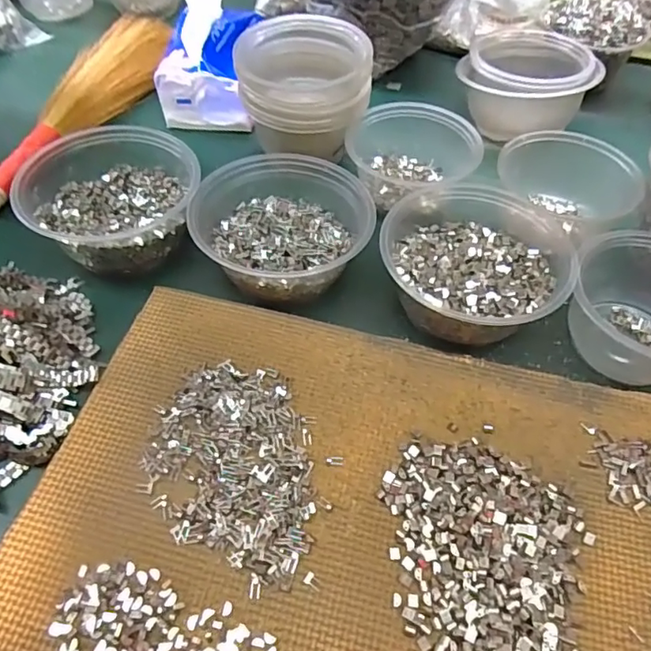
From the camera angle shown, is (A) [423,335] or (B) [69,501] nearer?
(B) [69,501]

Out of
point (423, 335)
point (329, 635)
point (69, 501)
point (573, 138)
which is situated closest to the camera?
point (329, 635)

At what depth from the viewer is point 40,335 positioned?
372mm

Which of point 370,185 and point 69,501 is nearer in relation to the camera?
point 69,501

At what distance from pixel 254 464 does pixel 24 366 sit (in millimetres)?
165

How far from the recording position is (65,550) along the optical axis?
0.304m

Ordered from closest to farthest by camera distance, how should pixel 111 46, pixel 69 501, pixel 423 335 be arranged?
pixel 69 501, pixel 423 335, pixel 111 46

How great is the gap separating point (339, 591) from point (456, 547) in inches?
2.72

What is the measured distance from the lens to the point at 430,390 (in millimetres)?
377

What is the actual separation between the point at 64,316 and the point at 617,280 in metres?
0.426

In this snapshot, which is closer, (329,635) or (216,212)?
(329,635)

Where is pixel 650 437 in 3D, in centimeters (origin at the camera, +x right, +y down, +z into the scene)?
(21.2, 7.3, 35.7)

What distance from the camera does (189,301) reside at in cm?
41.4

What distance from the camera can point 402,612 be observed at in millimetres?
288

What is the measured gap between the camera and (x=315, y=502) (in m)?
0.323

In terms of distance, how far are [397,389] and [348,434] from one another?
49mm

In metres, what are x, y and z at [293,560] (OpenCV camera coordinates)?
(-0.018, 0.130, 0.302)

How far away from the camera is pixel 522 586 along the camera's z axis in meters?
0.292

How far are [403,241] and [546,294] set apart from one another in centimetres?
10.9

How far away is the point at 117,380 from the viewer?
37.1cm

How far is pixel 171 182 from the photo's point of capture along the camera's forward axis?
1.520ft

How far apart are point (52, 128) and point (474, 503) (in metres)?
0.481

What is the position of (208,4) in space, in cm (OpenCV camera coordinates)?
(-11.5, -31.8, 54.2)
